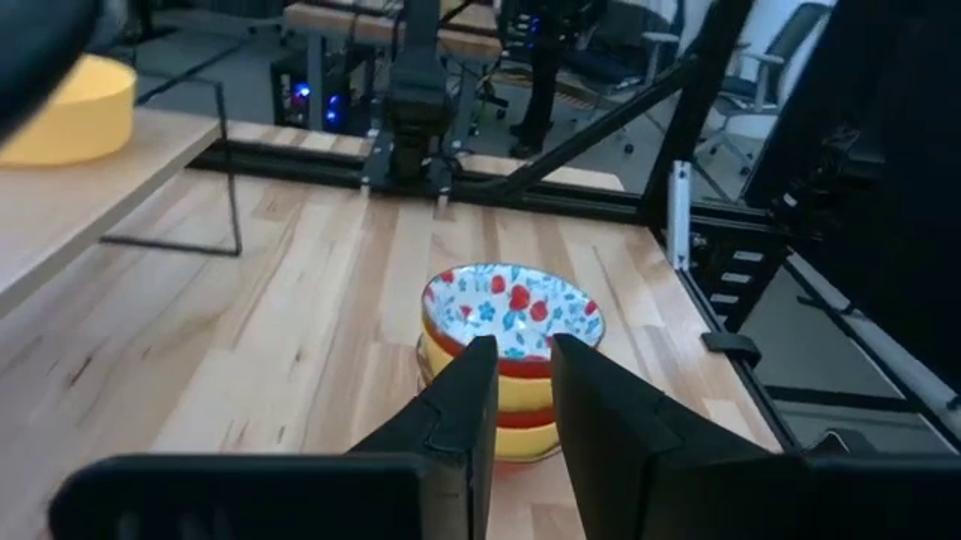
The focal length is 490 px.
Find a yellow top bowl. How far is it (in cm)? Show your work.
Pixel: (81, 128)
Endpoints: (46, 166), (130, 69)
Span in pixels = √((130 − 46)² + (166 − 69)²) = 128 px
Actual span ≈ 9.0 cm
Depth = focal length × actual span ÷ span in pixels = 490 × 9.0 ÷ 128 = 34.5 cm
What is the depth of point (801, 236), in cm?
74.5
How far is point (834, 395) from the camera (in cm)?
178.6
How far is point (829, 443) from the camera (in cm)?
37.2
